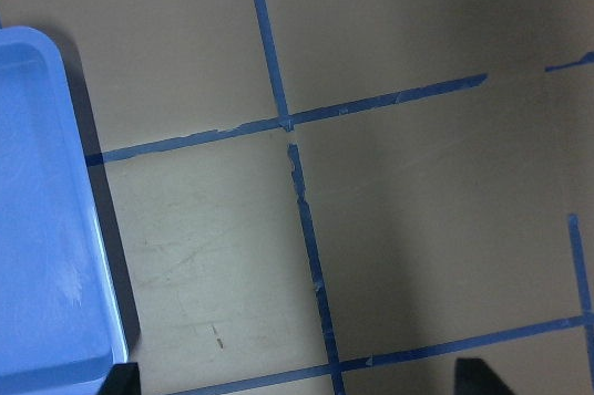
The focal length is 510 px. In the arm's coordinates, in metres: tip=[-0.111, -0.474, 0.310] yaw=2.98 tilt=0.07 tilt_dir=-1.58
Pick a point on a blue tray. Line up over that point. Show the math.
Blue tray: at (18, 276)
Spot straight below the gripper: (274, 234)
Offset right in the picture ≈ -0.240 m
Offset up in the picture ≈ -0.034 m
Picture right, in the arm's axes = (cos(yaw), sin(yaw)) = (cos(2.98), sin(2.98)) = (-0.987, 0.161)
Picture up, in the arm's axes = (-sin(yaw), cos(yaw)) = (-0.161, -0.987)
Move = offset right × picture right + offset up × picture up = -0.240 × (-0.987, 0.161) + (-0.034) × (-0.161, -0.987) = (0.242, -0.005) m
Goal = tip + move = (-0.111, -0.474) + (0.242, -0.005) = (0.131, -0.479) m
Distance to move = √(0.242² + (-0.005)²) = 0.242 m
Lined up before the move (within 0.02 m)? 0.242 ≥ 0.02, so no
